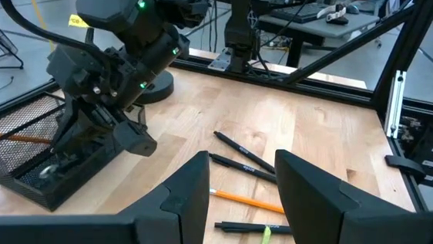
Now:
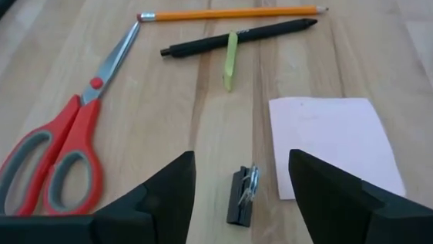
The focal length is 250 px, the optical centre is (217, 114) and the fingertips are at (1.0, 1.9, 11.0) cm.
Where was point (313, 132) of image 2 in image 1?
out of view
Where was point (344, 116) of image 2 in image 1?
out of view
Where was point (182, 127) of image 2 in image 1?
out of view
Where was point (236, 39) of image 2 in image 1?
[270, 234]
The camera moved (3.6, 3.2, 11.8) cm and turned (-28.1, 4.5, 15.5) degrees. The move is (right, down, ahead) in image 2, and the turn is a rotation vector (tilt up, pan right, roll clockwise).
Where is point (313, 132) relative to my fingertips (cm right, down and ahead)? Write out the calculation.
Match in image 1: out of view, so can't triangulate
Depth ≈ 17.7 cm
Right of the camera = (x - centre x) × depth / focal length = (313 - 217) × 17.7 / 250 = 6.8 cm
Down from the camera = (y - centre y) × depth / focal length = (132 - 114) × 17.7 / 250 = 1.3 cm
Offset = (right, down, depth) - fingertips = (6.8, 1.3, 17.7) - (1.0, 1.9, 11.0) = (5.8, -0.6, 6.7) cm
Between the fingers? no
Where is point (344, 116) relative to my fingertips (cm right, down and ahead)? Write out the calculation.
Match in image 1: out of view, so can't triangulate
Depth ≈ 18.1 cm
Right of the camera = (x - centre x) × depth / focal length = (344 - 217) × 18.1 / 250 = 9.2 cm
Down from the camera = (y - centre y) × depth / focal length = (116 - 114) × 18.1 / 250 = 0.1 cm
Offset = (right, down, depth) - fingertips = (9.2, 0.1, 18.1) - (1.0, 1.9, 11.0) = (8.2, -1.8, 7.1) cm
Between the fingers? no
